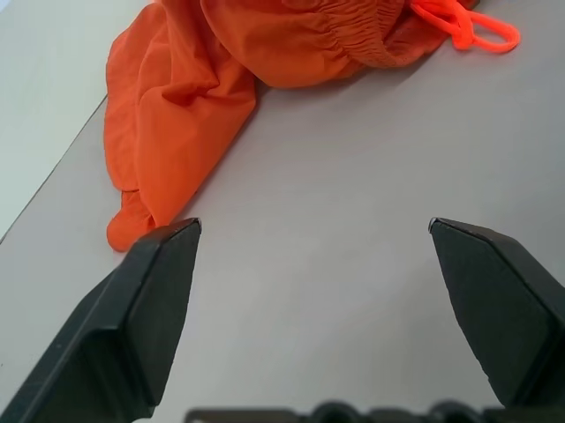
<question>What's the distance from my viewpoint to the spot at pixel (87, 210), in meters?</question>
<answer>The camera is 0.27 meters from the spot at pixel (87, 210).</answer>
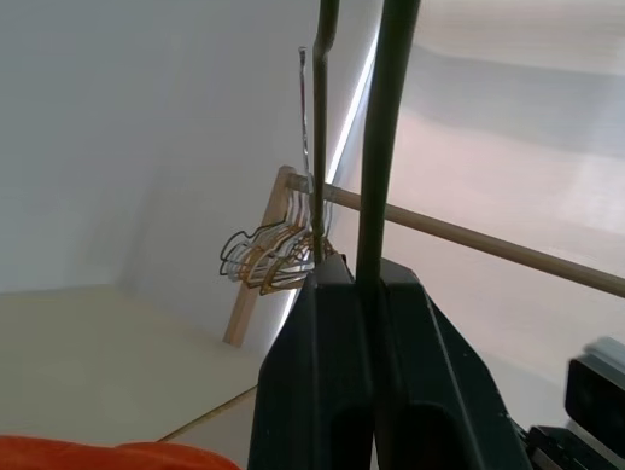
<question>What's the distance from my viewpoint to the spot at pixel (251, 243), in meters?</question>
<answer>The camera is 0.80 meters from the spot at pixel (251, 243).</answer>
